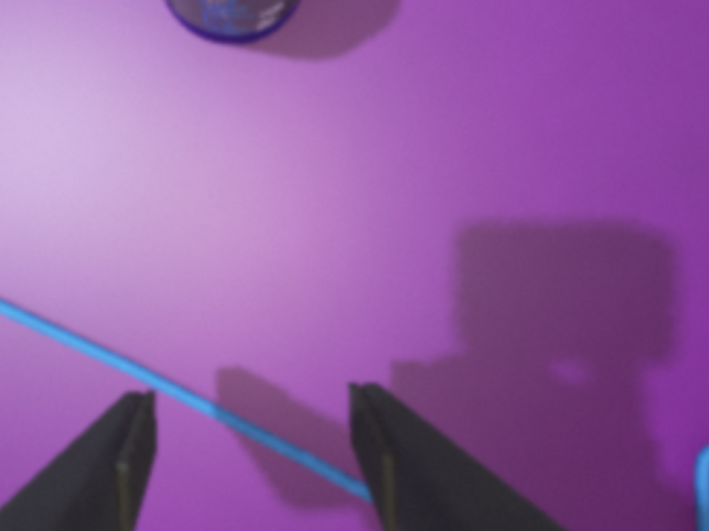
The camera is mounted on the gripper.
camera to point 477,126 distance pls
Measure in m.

0.220 m

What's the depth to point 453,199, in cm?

22.1 cm

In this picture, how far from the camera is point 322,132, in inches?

8.4 in

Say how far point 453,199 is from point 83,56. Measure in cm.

12.0 cm

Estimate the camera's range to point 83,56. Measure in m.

0.198 m

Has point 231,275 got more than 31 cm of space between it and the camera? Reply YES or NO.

NO

